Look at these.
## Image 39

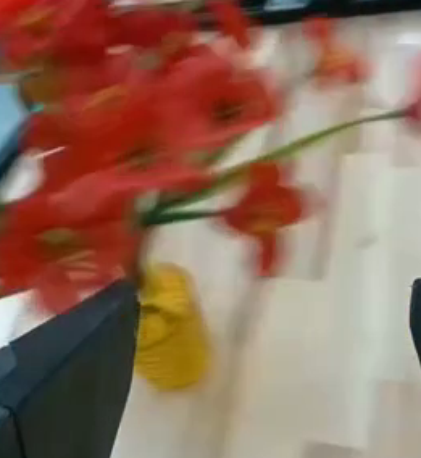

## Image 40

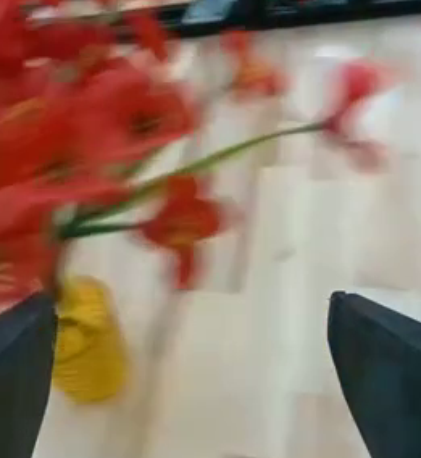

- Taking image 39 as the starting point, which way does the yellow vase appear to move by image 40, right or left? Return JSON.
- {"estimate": "left"}
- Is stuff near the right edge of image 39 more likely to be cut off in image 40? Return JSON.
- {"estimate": "no"}
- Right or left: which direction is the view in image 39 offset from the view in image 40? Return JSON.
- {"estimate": "left"}
